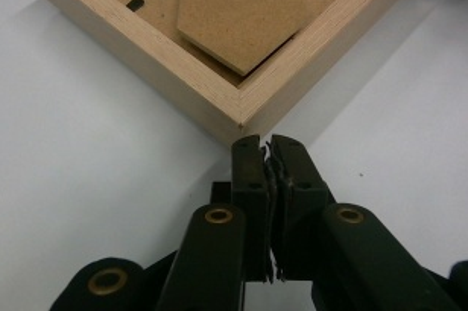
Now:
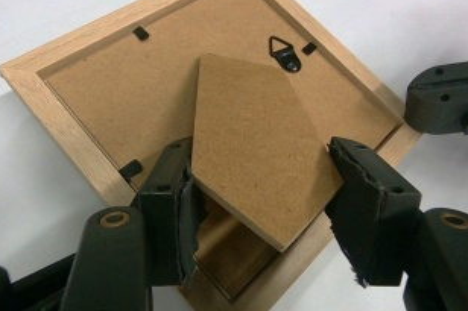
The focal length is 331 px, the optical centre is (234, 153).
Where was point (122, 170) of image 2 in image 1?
[128, 5]
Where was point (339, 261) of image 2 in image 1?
[367, 91]
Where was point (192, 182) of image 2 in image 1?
on the gripper
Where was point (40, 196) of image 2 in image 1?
[69, 69]
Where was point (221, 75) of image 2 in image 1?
out of view
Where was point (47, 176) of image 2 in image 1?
[74, 54]
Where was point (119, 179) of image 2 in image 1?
[120, 8]
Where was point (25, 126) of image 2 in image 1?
[53, 21]
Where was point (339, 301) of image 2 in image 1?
[371, 125]
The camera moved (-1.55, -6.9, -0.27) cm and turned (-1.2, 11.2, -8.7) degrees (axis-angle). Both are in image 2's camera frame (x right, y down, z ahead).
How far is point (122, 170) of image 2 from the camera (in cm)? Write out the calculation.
In image 1: (128, 5)
Lens distortion: small
Without the rotation = (128, 5) rotated by (1.2, -11.2, 8.7) degrees = (77, -37)
Parallax in y = -37 - 170 = -207 px
Pixels from centre = -37 - 153 = -190 px
Depth = (focal length · move down - pixels from centre · move ahead) / parallax = (331 · (-6.9) - (-190) · (-0.27)) / (-207) = (-2283.9 - 51.3) / (-207) = -2335.2 / (-207) = 11.3 cm
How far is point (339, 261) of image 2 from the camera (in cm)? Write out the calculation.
In image 1: (367, 91)
Lens distortion: small
Without the rotation = (367, 91) rotated by (1.2, -11.2, 8.7) degrees = (305, 103)
Parallax in y = 103 - 261 = -158 px
Pixels from centre = 103 - 153 = -50 px
Depth = (focal length · move down - pixels from centre · move ahead) / parallax = (331 · (-6.9) - (-50) · (-0.27)) / (-158) = (-2283.9 - 13.5) / (-158) = -2297.4 / (-158) = 14.5 cm
